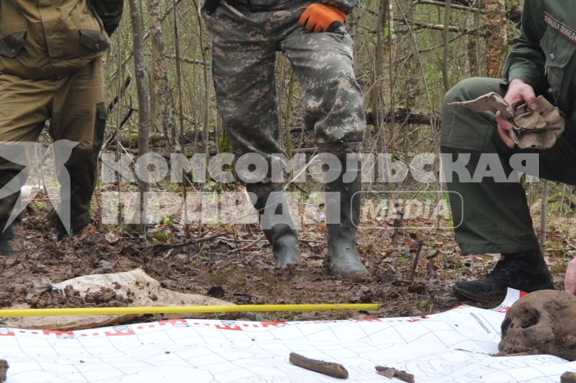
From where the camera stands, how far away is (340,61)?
12.8 feet

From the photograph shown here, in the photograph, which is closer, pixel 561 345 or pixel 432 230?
pixel 561 345

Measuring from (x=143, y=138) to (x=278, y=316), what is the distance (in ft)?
9.62

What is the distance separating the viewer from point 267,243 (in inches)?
199

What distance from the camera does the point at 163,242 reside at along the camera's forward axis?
488 centimetres

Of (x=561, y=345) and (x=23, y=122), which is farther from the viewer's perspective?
(x=23, y=122)

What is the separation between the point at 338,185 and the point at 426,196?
3.01 meters

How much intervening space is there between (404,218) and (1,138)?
2921mm

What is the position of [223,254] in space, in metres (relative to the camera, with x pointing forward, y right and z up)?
(4.74, -0.36, -0.34)

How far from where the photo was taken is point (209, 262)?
14.7ft

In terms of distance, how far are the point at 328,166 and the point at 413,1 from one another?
11.8 feet

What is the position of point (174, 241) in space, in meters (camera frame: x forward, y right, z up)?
(4.99, -0.66, -0.29)

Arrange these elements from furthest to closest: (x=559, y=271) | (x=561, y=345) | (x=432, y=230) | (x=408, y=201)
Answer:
(x=408, y=201) → (x=432, y=230) → (x=559, y=271) → (x=561, y=345)

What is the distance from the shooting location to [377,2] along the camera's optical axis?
27.0ft

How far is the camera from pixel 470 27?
8.01 m

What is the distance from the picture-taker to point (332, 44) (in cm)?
394

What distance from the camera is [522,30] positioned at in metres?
3.39

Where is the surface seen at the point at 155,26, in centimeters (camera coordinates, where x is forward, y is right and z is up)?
(673, -104, 129)

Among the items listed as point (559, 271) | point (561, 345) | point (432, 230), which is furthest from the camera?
point (432, 230)

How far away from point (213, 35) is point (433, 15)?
700 centimetres

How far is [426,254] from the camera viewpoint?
4.68 m

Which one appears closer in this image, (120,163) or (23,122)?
(23,122)

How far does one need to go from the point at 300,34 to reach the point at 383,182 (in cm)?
330
